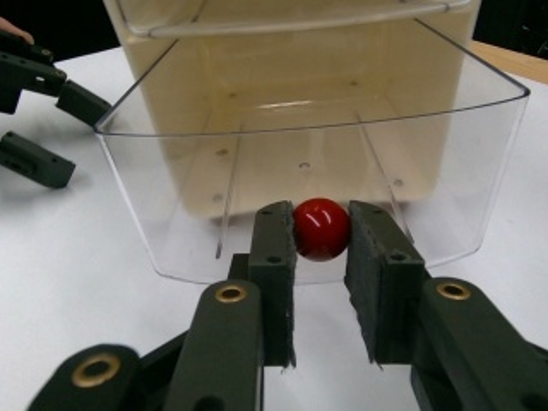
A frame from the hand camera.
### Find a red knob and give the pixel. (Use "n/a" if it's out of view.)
column 321, row 228

